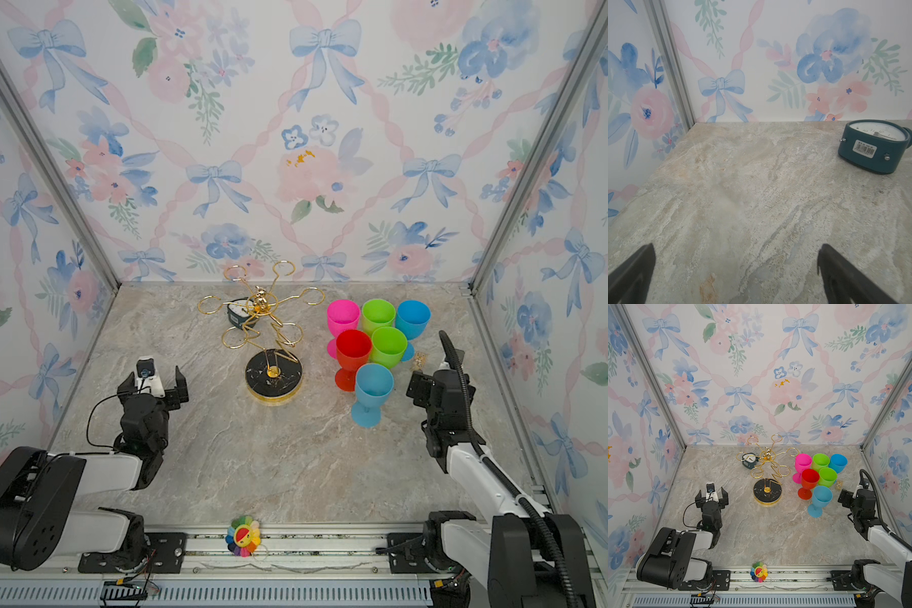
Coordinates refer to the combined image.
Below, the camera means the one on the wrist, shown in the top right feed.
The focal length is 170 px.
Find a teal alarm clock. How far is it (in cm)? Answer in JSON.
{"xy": [875, 146], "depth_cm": 26.0}
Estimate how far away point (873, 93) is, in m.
0.408
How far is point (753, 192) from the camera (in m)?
0.287
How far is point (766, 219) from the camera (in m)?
0.244
